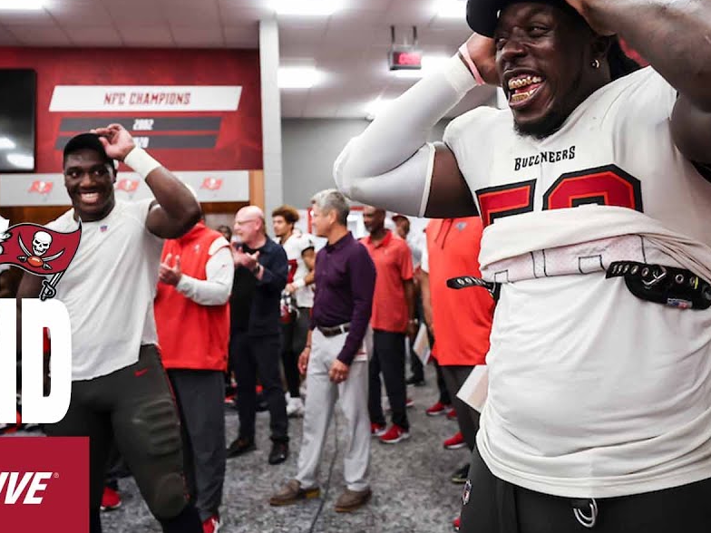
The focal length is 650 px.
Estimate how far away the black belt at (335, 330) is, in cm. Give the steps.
Opposite edges: (316, 330), (349, 325)
Real span ≈ 18.2 cm
Span in the image = sqrt((349 - 316)^2 + (330 - 325)^2) = 33 px
Distance = focal length * real span / span in the image = 650 * 18.2 / 33 = 358.5 cm
